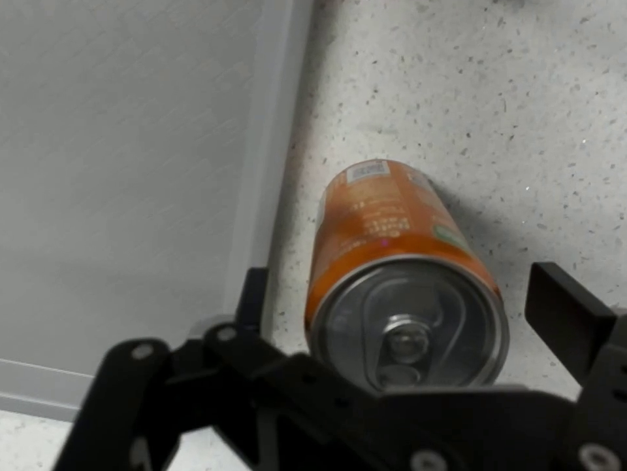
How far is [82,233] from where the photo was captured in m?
0.23

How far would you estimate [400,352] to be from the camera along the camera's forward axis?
136 millimetres

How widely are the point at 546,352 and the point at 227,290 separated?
0.17 meters

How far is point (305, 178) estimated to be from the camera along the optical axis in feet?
0.72

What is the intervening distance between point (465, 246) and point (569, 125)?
112mm

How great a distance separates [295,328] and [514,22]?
6.79 inches

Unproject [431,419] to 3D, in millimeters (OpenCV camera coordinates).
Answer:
(21, 33, 87)

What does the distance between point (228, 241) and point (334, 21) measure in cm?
10.9

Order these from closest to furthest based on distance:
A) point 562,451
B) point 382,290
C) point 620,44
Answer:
point 562,451, point 382,290, point 620,44

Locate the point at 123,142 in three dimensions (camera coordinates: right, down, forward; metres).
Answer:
(-0.086, -0.042, 0.214)

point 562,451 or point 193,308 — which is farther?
point 193,308

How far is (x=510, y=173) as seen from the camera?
0.708ft

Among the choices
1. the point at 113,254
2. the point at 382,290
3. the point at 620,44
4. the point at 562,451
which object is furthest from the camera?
the point at 113,254

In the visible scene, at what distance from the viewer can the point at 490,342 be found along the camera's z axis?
133 mm

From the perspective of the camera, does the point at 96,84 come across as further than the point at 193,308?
No

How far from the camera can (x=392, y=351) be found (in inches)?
5.38

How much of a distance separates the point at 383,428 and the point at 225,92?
6.53 inches

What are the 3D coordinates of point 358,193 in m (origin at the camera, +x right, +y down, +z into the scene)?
(0.016, -0.015, 0.174)

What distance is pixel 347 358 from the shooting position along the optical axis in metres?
0.14

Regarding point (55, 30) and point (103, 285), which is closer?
point (55, 30)

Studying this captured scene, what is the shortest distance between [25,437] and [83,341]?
87 mm

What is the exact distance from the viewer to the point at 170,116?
0.687 ft

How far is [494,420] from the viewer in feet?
0.28
